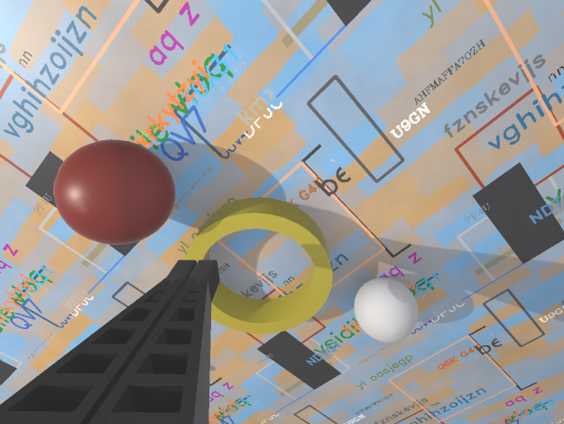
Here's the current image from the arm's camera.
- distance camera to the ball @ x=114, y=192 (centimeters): 13.8
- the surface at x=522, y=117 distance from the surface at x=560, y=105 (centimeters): 2.1
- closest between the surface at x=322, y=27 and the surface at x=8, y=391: surface at x=322, y=27
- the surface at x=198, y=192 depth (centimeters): 19.3
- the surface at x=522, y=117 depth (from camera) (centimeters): 16.6
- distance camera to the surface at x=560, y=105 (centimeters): 16.3
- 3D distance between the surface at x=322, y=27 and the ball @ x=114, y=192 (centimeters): 13.2
